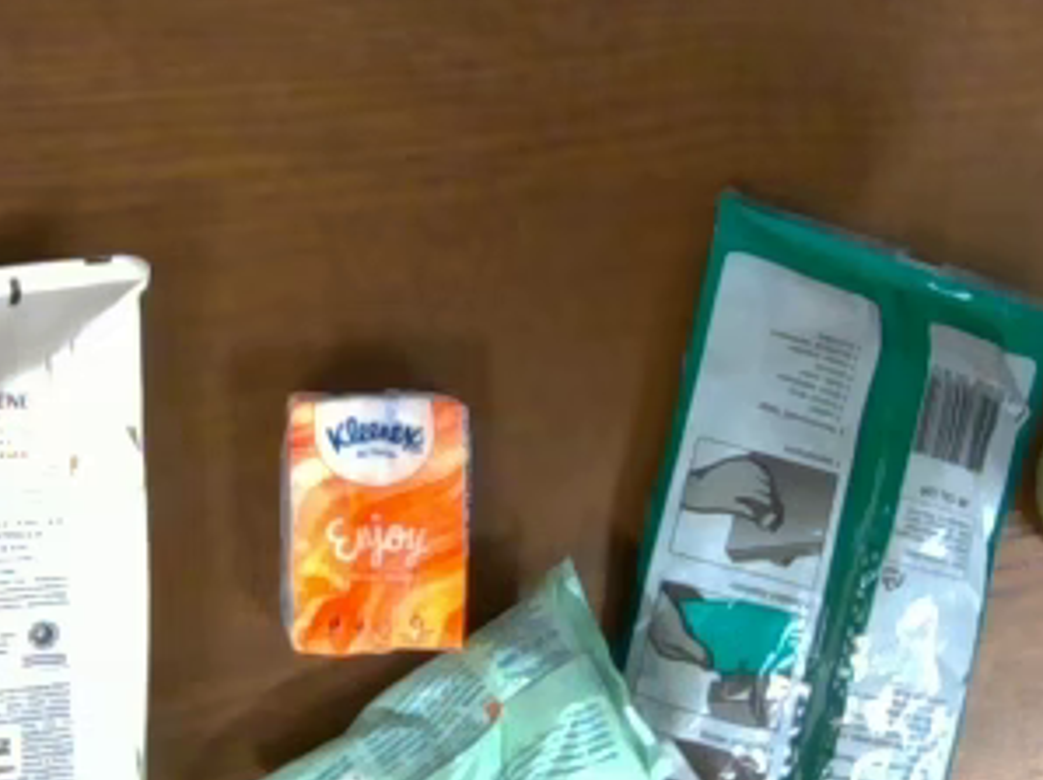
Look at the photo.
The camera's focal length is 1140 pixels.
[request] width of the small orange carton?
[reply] About 5.2 centimetres
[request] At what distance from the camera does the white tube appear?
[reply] About 31.1 centimetres
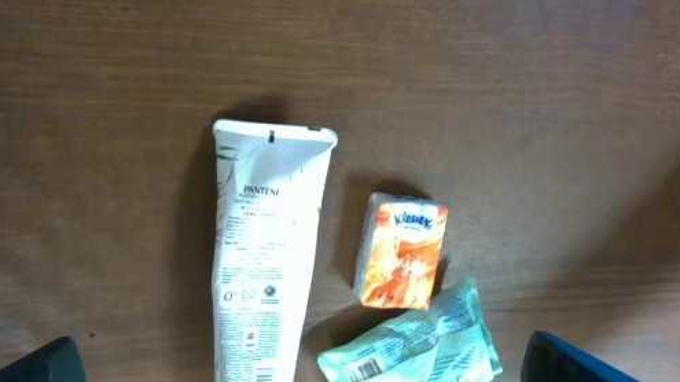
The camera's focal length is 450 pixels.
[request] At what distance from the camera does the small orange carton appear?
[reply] About 29.3 centimetres
